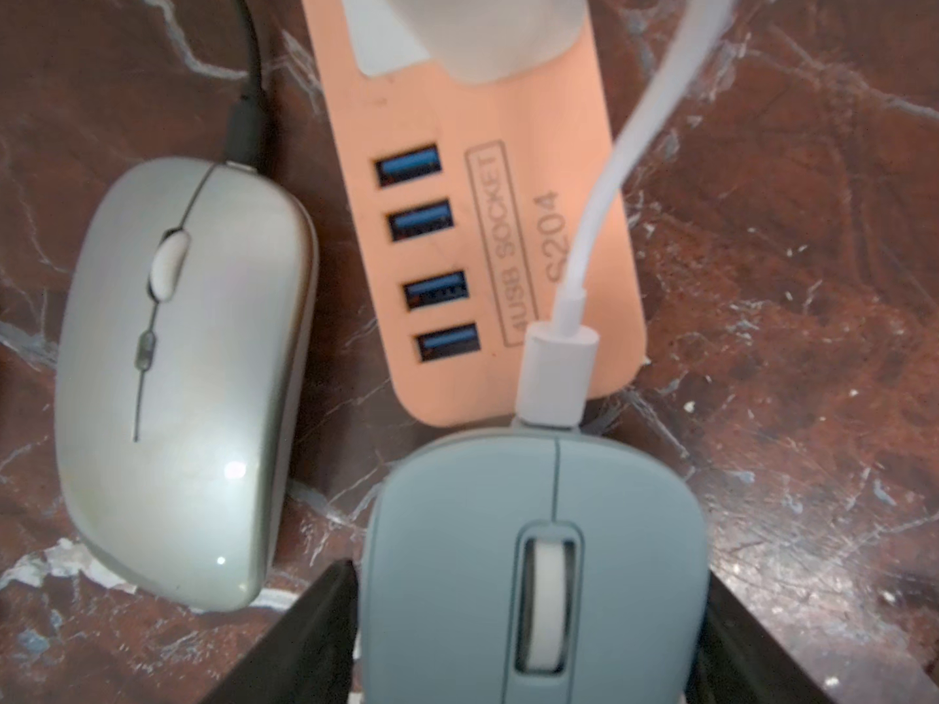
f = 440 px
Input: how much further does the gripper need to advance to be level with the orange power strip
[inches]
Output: around 0.6 in
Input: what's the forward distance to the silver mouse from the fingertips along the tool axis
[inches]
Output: around 0.8 in
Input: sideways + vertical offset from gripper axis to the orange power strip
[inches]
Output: left by 0.2 in, up by 2.5 in
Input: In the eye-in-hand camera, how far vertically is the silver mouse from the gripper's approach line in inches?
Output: up by 1.4 in
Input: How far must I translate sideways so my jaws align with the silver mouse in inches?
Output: left by 2.9 in
